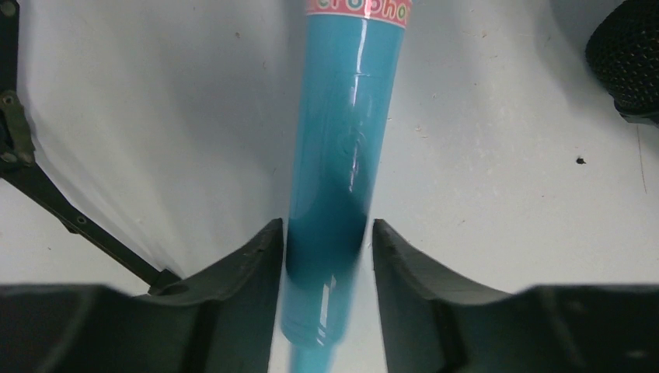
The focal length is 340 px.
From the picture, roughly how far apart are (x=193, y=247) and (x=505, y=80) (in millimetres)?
181

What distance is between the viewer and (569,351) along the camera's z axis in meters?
0.032

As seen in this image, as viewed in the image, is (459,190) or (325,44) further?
(459,190)

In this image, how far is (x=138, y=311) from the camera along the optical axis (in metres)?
0.042

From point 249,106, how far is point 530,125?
0.444 ft

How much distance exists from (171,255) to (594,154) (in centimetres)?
22.5

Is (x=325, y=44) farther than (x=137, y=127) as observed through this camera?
No

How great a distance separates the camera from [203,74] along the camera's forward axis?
6.36 inches

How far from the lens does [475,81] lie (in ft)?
0.507

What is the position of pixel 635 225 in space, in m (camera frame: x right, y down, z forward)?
(0.153, 0.020, 0.166)

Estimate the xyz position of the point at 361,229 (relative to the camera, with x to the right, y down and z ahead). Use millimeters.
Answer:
(12, 17, 130)

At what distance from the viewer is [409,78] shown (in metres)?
0.156

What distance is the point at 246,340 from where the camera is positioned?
0.085 metres

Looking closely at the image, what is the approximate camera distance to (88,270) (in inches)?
7.64

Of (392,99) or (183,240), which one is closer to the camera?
(392,99)

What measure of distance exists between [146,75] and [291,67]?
7.2 centimetres

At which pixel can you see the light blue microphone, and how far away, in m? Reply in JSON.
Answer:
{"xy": [346, 140], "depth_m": 0.116}

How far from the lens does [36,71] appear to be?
16.6 centimetres
